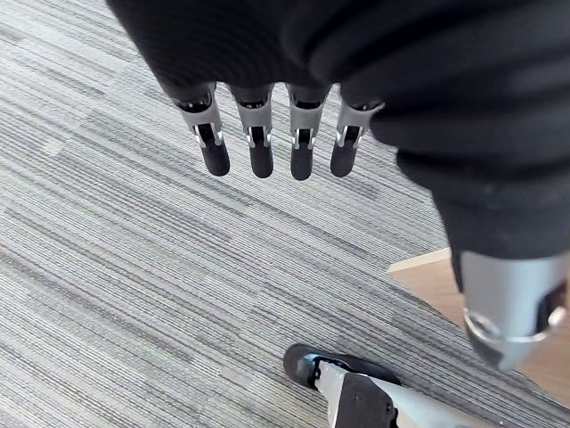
What's the camera's distance to pixel (x=355, y=47)?

Approx. 46mm.

distance camera pixel (x=298, y=240)

Approx. 507mm.

Find which of pixel (x=98, y=39) and pixel (x=483, y=242) lies farther from the camera.

Pixel (x=98, y=39).

I need to know which of pixel (x=309, y=266) and pixel (x=248, y=78) is farther from the camera.

Pixel (x=309, y=266).

